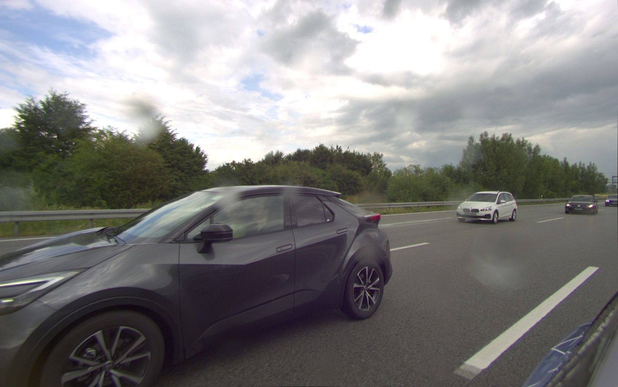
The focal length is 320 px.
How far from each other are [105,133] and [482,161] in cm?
4553

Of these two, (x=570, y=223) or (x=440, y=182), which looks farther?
(x=440, y=182)

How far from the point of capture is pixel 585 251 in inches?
316

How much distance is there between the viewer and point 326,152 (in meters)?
67.0

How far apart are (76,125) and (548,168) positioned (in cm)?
6570

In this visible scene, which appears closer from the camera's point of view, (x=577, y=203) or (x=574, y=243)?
(x=574, y=243)

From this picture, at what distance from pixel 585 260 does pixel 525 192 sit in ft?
179

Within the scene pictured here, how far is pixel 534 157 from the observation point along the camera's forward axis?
2047 inches

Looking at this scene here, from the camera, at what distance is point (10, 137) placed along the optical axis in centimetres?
2649

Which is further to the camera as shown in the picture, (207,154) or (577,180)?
(577,180)

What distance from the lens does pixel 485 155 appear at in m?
46.9

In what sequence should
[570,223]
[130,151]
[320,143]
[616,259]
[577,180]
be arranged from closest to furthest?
[616,259], [570,223], [130,151], [320,143], [577,180]

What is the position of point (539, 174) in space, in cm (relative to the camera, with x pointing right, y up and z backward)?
(3860, 233, -5253)

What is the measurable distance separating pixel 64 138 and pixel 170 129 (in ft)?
27.9

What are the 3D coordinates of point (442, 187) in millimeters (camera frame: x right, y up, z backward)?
(15253, 281, -35447)

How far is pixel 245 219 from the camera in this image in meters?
4.50

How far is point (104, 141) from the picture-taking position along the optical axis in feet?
76.8

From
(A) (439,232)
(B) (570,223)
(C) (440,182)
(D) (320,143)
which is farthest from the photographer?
(D) (320,143)

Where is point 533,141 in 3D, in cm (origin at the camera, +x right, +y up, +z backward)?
(3733, 753, -5209)

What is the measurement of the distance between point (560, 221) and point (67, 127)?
3667 centimetres

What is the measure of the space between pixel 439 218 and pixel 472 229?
5254 millimetres

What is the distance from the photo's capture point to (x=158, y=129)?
2926cm

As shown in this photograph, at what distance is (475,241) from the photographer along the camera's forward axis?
9.72 m
